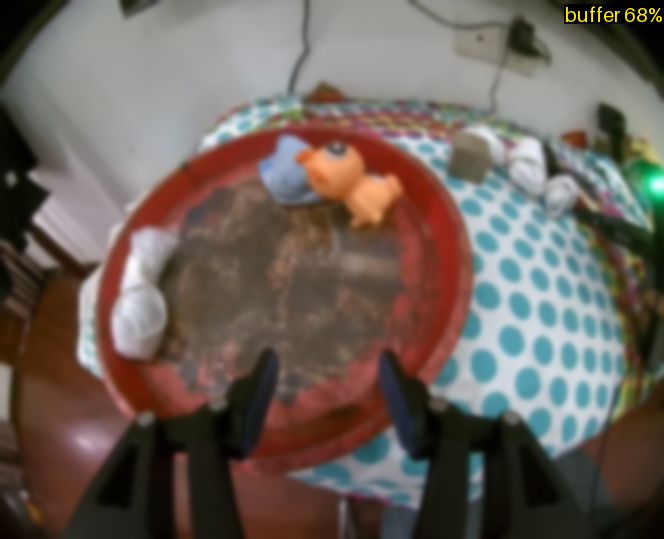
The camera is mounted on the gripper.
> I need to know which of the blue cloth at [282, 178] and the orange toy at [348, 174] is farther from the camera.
the blue cloth
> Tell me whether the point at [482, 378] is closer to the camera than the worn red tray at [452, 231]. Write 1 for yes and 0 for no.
1
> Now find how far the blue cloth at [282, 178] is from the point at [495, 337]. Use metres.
0.219 m
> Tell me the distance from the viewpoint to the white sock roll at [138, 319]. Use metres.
0.146 m
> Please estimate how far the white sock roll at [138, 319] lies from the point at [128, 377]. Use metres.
0.052 m
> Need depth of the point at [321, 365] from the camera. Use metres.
0.161 m
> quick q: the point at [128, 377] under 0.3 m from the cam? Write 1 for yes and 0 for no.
1
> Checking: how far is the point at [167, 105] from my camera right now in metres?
0.356 m
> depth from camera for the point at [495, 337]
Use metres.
0.155 m
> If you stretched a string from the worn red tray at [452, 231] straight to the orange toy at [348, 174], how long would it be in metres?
0.085 m
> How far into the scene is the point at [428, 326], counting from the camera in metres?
0.163 m
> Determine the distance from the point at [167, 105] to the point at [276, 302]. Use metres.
0.529 m
